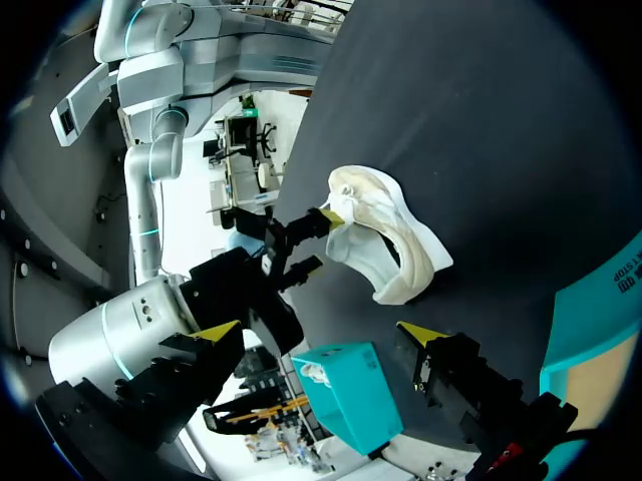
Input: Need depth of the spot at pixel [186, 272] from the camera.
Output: About 294.0cm.
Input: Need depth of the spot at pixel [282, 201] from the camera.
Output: About 87.8cm.
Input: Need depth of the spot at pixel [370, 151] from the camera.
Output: About 36.7cm.
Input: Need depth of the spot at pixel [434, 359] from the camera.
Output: About 5.9cm.
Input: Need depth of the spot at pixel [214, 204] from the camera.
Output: About 351.9cm.
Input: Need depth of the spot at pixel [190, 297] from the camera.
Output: About 15.8cm.
